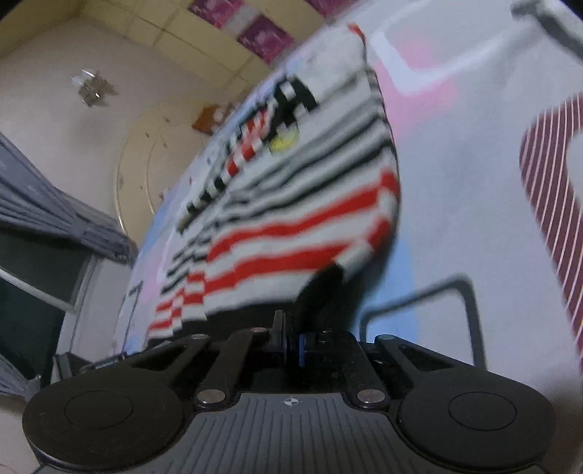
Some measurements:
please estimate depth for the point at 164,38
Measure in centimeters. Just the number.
187
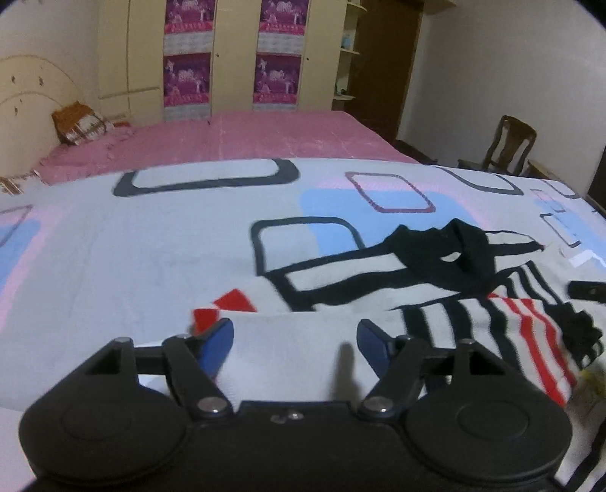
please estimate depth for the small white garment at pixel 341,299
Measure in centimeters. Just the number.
20
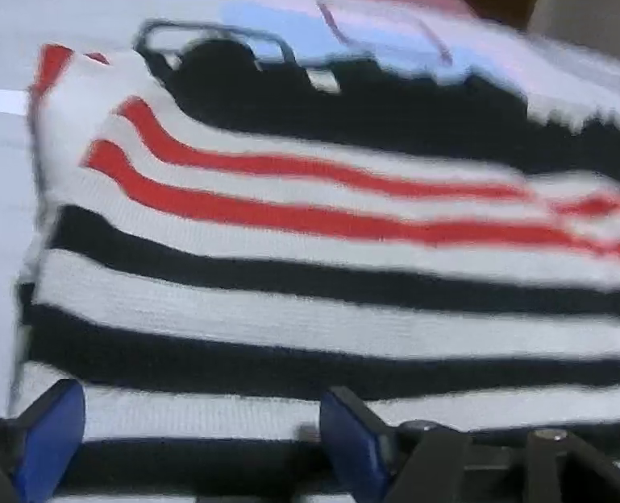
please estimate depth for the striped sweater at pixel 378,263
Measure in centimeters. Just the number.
22
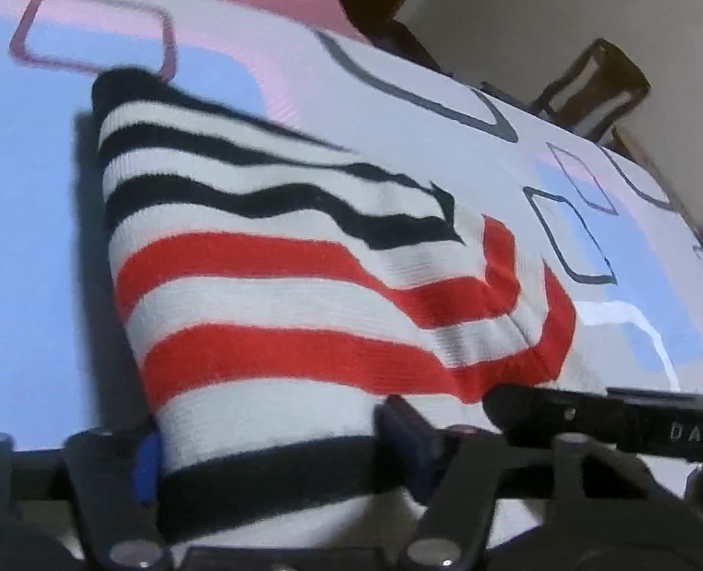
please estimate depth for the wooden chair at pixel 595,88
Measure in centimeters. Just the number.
220
